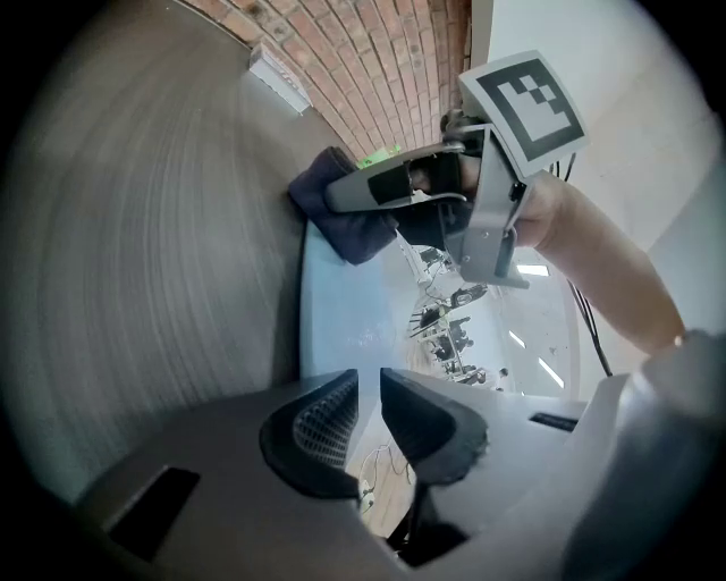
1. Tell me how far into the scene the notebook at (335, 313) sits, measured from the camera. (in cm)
13.5cm
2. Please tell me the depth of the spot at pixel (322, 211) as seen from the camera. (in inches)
5.6in
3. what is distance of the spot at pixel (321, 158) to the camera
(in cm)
12.1cm
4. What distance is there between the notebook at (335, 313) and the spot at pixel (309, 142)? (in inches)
12.8in
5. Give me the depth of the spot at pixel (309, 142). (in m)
0.256m
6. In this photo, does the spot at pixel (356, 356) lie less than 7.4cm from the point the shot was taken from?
No
